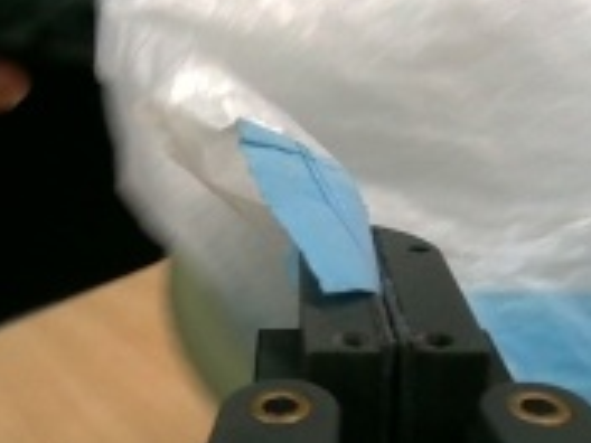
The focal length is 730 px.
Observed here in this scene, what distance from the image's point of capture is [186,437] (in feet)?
1.299

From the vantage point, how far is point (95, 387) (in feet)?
1.433

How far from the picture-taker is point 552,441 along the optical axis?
67mm

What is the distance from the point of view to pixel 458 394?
0.079m

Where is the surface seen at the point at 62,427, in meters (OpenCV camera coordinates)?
(-0.130, 0.116, 0.406)

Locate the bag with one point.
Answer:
(498, 112)

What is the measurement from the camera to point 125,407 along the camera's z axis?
1.375 ft

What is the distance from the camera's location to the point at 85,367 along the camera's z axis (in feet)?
1.493

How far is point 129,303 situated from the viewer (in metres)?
0.521

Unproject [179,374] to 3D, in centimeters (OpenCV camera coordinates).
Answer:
(-7.1, 9.4, 44.7)

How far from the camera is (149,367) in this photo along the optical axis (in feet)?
1.485
